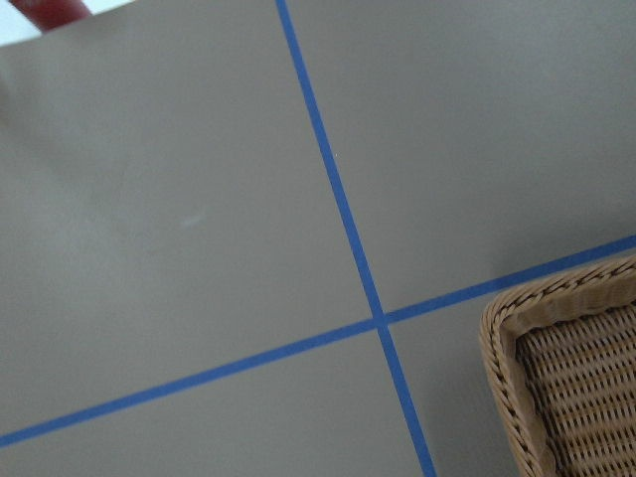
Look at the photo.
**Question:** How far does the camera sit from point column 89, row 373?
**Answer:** Somewhere near 449 millimetres.

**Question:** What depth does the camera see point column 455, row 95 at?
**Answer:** Approximately 468 millimetres.

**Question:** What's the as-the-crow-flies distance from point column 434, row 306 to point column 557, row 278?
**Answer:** Estimated: 107 millimetres.

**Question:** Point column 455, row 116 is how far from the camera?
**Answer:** Depth: 462 millimetres.

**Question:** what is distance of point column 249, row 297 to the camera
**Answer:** The camera is 445 millimetres from point column 249, row 297.

